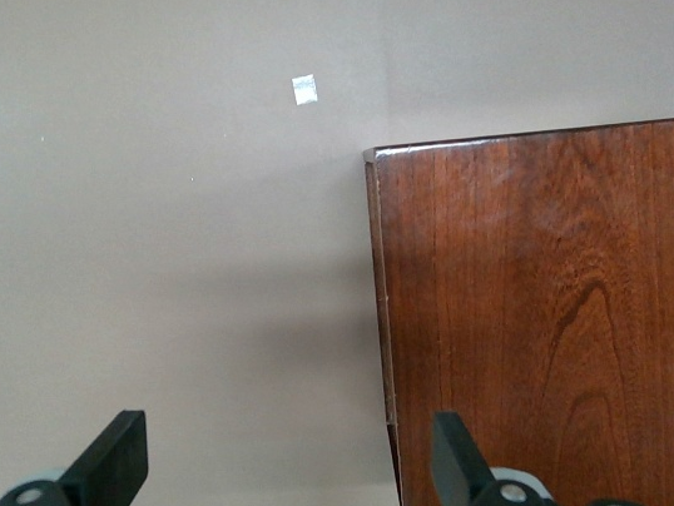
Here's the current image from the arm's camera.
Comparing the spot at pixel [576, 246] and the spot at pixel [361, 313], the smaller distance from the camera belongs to the spot at pixel [576, 246].
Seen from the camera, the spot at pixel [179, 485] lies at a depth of 63 centimeters.
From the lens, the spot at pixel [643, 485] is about 40 centimeters away.
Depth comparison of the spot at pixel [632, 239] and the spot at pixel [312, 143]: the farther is the spot at pixel [312, 143].
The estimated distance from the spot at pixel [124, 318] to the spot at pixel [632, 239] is 54 centimeters.
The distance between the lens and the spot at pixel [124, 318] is 59 centimeters.
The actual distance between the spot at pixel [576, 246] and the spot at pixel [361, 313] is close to 28 centimeters.
